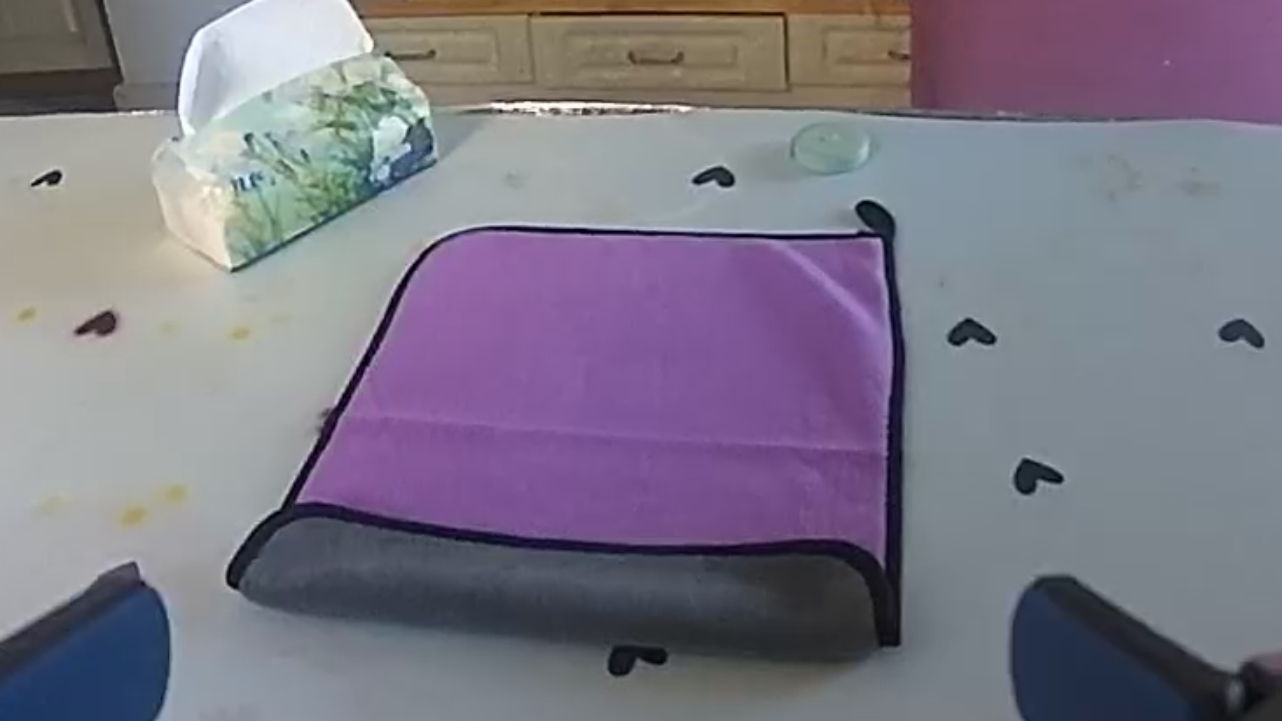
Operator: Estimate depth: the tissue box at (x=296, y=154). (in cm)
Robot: 80.8 cm
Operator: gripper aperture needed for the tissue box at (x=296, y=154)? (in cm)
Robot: 9.3 cm
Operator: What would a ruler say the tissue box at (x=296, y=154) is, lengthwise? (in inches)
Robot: 7.5 in
